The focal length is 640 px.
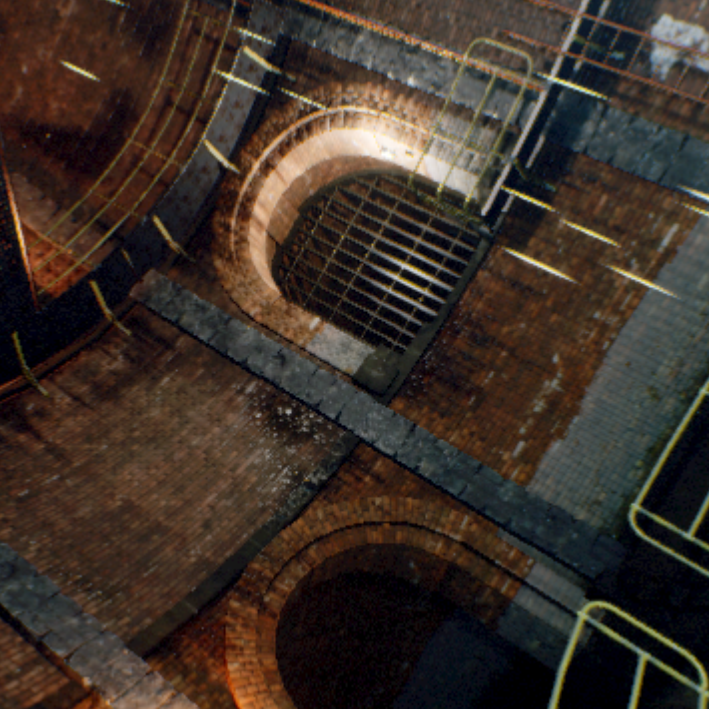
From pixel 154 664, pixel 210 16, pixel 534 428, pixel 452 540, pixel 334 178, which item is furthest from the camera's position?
pixel 334 178

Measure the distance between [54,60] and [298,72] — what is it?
487 cm

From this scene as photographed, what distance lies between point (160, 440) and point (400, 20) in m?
7.89

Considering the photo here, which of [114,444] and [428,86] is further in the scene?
[428,86]

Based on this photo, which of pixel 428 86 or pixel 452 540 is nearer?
pixel 452 540

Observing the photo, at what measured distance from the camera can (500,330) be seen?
10.7 m

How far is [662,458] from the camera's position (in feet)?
20.3

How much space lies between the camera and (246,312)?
11.5 m

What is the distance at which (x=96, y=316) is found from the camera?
37.2 ft

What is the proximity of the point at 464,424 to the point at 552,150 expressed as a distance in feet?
14.5

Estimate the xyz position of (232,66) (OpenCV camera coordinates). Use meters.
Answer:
(-2.11, -4.71, 11.63)

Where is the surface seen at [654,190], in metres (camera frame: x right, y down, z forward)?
(4.34, -2.27, 10.23)

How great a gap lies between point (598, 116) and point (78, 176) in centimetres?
933

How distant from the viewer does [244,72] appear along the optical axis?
39.5 ft

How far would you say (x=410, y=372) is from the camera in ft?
35.1

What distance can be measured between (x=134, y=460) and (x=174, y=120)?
7.03m

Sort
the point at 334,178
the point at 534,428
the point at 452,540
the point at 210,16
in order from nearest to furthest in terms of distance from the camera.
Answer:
the point at 452,540 → the point at 534,428 → the point at 210,16 → the point at 334,178

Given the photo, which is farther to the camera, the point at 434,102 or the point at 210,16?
the point at 210,16

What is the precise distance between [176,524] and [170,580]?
3.18 feet

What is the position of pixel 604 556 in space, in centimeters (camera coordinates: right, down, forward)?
(350, 289, 890)

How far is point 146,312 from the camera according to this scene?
38.6 ft

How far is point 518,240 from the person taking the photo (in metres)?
10.9

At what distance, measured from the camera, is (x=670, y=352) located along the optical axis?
9.99 m
